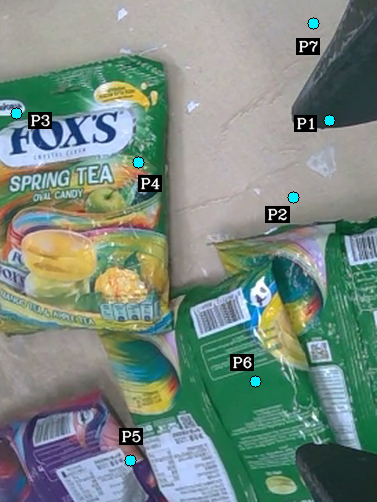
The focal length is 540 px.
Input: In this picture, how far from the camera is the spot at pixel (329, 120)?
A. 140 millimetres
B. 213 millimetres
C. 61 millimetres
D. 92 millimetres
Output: A
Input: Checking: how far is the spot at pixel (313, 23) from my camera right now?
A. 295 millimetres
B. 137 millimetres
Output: A
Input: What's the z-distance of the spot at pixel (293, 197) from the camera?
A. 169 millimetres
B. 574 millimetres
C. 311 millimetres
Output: C
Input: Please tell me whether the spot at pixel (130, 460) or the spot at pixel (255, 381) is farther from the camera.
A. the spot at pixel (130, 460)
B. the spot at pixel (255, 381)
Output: A
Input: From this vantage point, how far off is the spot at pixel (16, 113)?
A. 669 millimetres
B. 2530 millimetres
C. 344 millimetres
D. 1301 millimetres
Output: C
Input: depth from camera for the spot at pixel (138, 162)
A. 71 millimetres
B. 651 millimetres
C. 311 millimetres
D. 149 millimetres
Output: C
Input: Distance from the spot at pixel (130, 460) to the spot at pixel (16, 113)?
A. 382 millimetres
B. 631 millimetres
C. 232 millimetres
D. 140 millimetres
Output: C
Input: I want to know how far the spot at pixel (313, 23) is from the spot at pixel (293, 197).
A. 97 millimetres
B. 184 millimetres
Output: A
